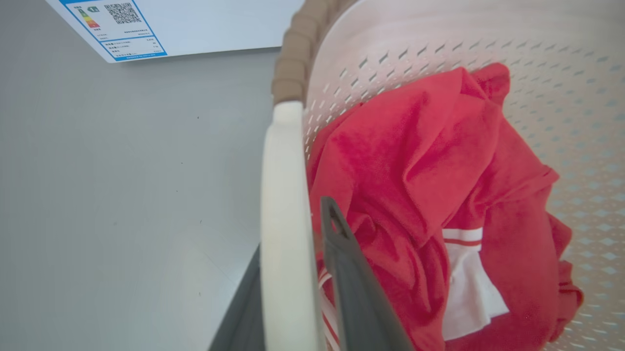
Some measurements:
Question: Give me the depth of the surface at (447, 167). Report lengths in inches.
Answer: around 5.3in

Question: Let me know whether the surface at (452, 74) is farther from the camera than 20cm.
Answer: no

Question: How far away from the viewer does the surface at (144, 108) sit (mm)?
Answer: around 215mm

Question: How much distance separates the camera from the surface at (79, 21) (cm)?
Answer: around 15.8cm

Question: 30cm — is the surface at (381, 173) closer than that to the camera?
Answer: yes

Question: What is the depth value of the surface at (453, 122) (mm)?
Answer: around 137mm

